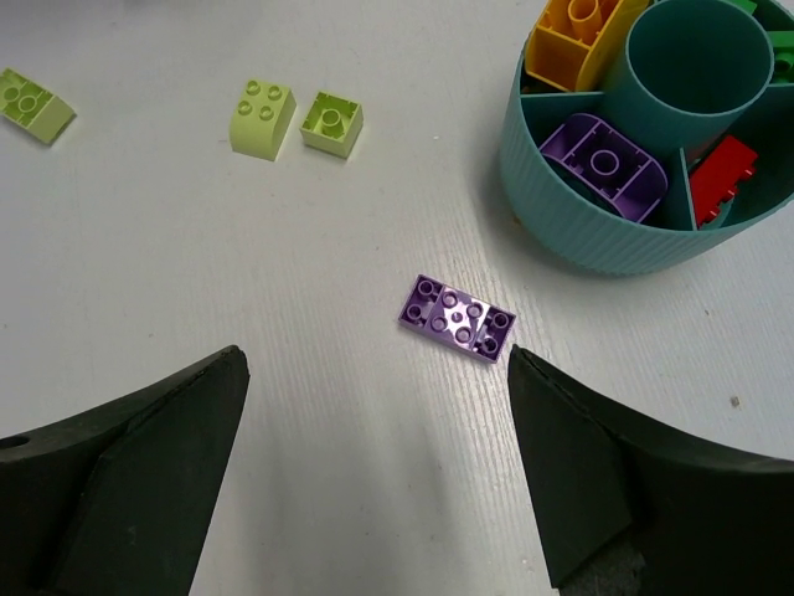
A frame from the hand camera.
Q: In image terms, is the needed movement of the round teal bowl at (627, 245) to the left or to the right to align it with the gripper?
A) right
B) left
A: B) left
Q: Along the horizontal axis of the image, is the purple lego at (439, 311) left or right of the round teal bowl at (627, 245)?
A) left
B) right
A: A) left
